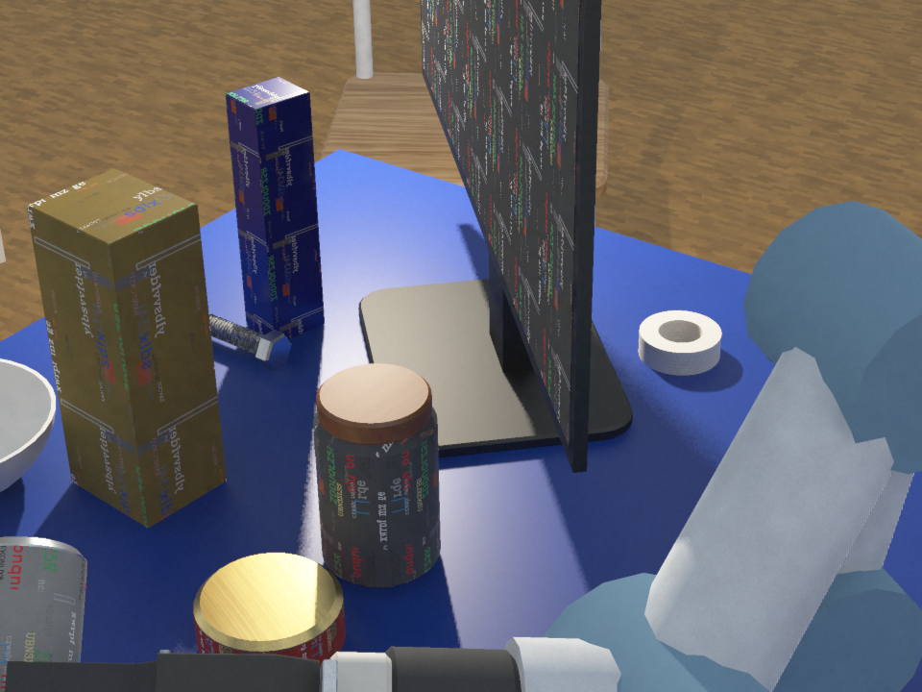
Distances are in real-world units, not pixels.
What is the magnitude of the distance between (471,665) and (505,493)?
1.255 feet

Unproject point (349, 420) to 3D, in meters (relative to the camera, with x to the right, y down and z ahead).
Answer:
(-0.063, 0.042, 0.968)

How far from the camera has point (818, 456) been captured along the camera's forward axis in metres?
0.74

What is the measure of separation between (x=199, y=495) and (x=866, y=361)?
521 millimetres

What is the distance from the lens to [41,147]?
3739 millimetres

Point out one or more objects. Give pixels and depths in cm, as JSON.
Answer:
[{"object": "jar", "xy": [377, 475], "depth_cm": 97.9}]

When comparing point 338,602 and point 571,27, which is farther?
point 338,602

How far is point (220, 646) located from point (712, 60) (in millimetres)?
3361

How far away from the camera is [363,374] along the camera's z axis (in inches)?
39.73

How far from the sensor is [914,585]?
102.5 centimetres

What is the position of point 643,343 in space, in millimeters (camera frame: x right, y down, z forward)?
(132, -2, 1234)

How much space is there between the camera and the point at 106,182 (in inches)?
41.07

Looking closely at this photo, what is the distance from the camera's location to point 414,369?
1.22m

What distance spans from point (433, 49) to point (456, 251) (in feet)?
0.54

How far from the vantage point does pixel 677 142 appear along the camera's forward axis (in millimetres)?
3716

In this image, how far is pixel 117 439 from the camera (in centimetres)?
106.1

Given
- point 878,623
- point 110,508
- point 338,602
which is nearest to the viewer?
point 878,623

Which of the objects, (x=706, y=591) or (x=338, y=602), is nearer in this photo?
(x=706, y=591)
